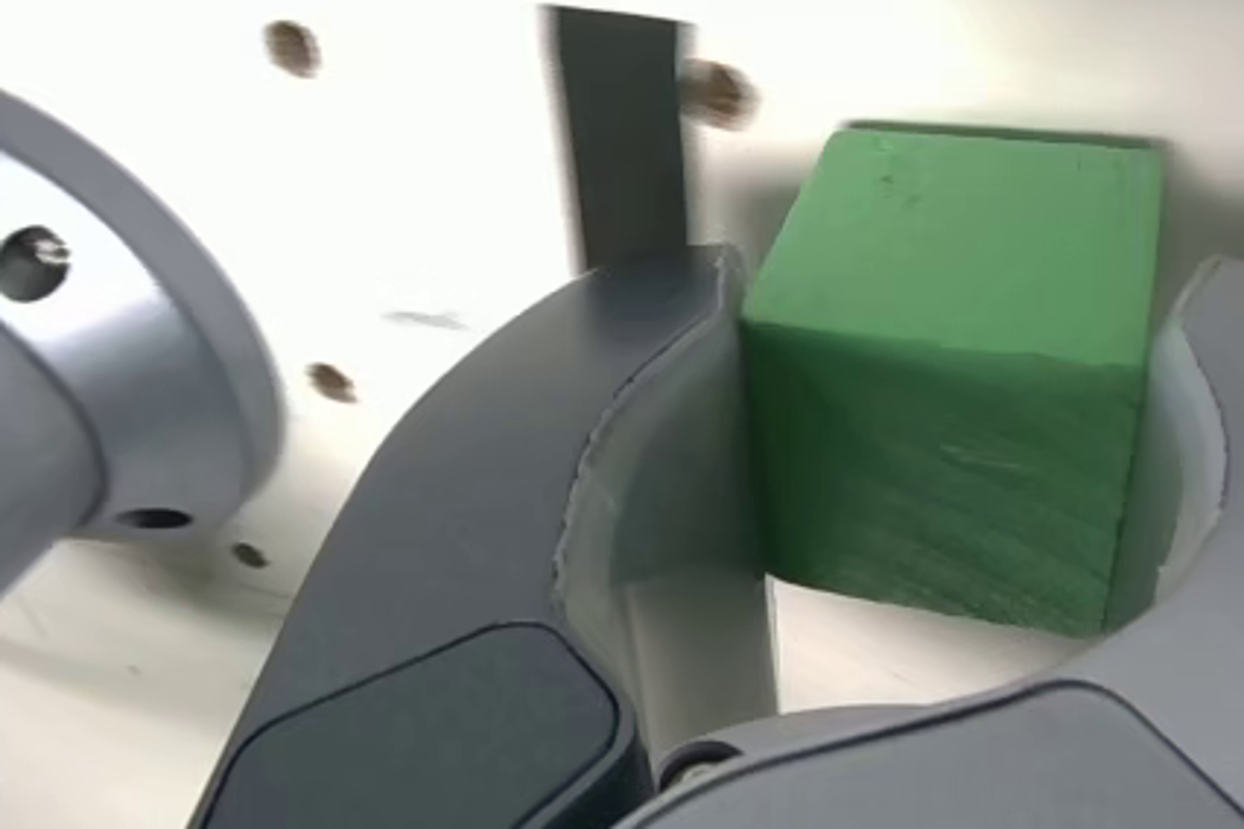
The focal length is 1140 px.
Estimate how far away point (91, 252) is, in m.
0.185
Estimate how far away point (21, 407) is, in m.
0.186
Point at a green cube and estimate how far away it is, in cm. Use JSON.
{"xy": [962, 380], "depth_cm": 10.9}
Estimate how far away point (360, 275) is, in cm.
18.9
